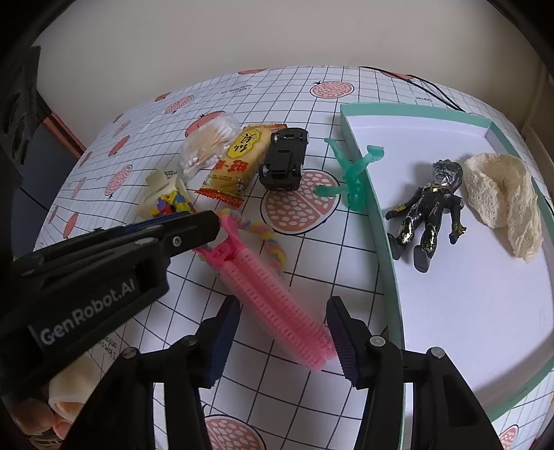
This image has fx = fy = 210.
Input: How far away from the viewer does the point at column 282, row 331 sit?
Output: 0.113 m
Input: What's the z-distance of the point at column 284, row 192 from the camera?
Output: 0.182 m
Input: How far from the camera would you say the point at column 296, row 79 is?
Output: 0.287 m
